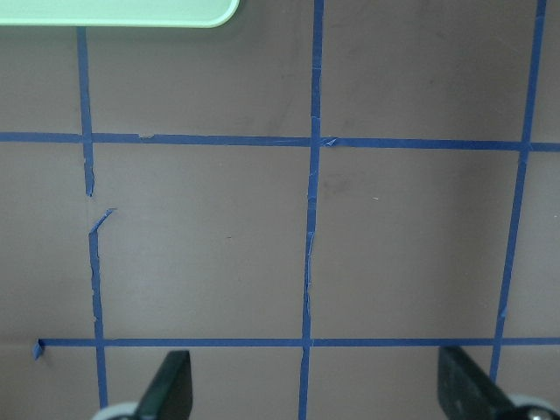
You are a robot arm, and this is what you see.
### How far from the camera would you say pixel [176, 402] is? Reply in plain English.
Roughly 4.9 inches from the viewpoint.

### How far from the camera would you say pixel [66, 399] is? Reply in plain English.
Roughly 19.5 inches from the viewpoint.

### How far from the camera would you say pixel [31, 394] is? Reply in plain English.
Roughly 19.4 inches from the viewpoint.

### How far from the camera would you say pixel [445, 250] is? Reply in plain English.
Roughly 19.0 inches from the viewpoint.

### How far from the camera would you say pixel [518, 309] is? Reply in plain English.
Roughly 19.7 inches from the viewpoint.

### How far from the camera would you say pixel [372, 230] is? Reply in plain English.
Roughly 18.6 inches from the viewpoint.

### What's the distance to pixel [143, 348] from the camera position? Reply in plain English.
I'd say 19.2 inches.

